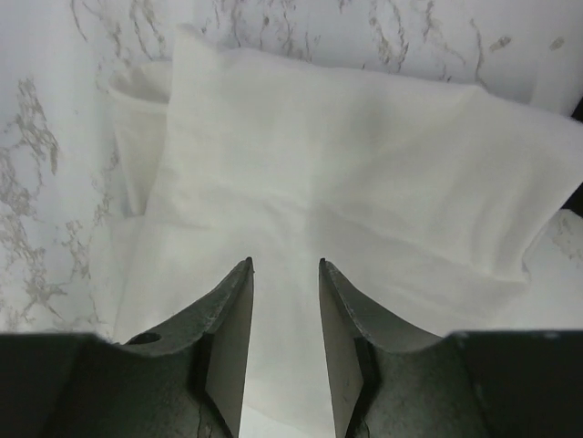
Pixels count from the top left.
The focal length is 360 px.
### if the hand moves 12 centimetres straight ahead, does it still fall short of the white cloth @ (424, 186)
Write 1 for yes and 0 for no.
0

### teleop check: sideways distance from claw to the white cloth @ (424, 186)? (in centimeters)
7 centimetres right

